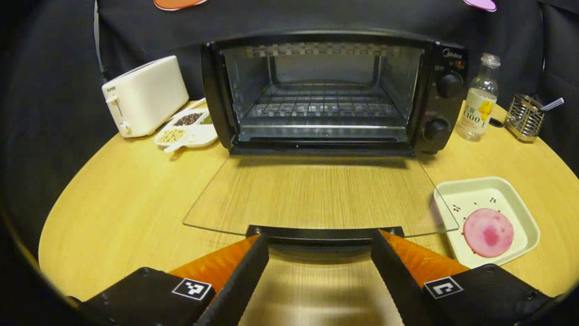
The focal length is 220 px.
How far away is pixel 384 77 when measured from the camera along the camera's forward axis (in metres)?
0.35

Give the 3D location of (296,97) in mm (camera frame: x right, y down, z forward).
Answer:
(10, -136, 380)

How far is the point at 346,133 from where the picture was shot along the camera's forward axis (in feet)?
0.94

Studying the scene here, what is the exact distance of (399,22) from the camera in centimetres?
40.7

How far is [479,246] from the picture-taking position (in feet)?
0.48

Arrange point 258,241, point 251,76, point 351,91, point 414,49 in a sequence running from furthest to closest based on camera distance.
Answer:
point 351,91
point 251,76
point 414,49
point 258,241

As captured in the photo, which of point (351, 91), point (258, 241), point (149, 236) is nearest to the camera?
point (258, 241)

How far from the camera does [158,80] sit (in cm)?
40.4

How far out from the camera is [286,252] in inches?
7.22

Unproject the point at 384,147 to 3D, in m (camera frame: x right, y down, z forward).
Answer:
(0.124, -0.022, 0.265)

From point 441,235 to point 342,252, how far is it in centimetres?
11.3

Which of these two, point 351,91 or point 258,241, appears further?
point 351,91

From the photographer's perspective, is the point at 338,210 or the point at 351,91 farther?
the point at 351,91

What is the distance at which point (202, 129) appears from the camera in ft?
1.23

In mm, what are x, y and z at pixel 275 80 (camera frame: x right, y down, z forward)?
(-34, -191, 420)

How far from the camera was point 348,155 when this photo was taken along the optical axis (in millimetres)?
282

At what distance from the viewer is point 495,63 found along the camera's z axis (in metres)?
0.19

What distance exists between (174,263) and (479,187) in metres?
0.38

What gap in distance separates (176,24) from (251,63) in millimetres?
407

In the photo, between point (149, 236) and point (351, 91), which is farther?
point (351, 91)

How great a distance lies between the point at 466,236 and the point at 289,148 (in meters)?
0.25

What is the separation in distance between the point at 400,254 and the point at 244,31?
0.60 m

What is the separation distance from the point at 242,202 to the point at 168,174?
0.485ft
